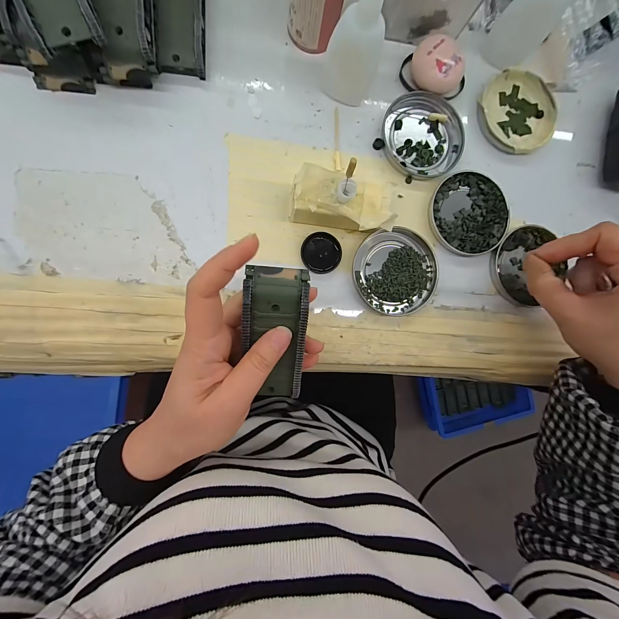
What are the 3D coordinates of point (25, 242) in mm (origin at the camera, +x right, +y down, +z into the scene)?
(-227, -54, 228)

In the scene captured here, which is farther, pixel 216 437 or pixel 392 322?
pixel 392 322

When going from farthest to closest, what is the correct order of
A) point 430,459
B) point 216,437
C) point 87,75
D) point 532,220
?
1. point 430,459
2. point 532,220
3. point 87,75
4. point 216,437

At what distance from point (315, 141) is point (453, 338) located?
0.225m

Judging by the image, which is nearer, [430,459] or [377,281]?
[377,281]

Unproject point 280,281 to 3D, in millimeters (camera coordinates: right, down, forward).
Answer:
(-19, -19, 192)

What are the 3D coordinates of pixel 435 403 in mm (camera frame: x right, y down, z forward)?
(430, 323, 978)

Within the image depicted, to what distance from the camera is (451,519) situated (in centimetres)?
107.7

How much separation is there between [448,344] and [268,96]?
0.282 metres

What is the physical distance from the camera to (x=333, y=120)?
10.38 inches

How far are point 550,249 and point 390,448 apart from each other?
0.380 m

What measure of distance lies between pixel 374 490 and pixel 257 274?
0.170 metres

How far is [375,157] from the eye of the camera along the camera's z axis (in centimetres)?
26.8

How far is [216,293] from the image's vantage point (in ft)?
0.543

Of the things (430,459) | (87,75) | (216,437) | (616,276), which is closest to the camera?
(216,437)

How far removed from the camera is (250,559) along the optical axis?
155 mm

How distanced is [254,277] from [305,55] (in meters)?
0.225

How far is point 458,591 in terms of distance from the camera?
15.8 cm

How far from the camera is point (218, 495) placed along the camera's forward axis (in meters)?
0.177

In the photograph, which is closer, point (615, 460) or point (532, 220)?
point (615, 460)

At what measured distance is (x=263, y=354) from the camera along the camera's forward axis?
18.5 centimetres

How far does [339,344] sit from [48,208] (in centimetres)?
26.3

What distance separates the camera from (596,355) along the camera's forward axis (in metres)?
0.213
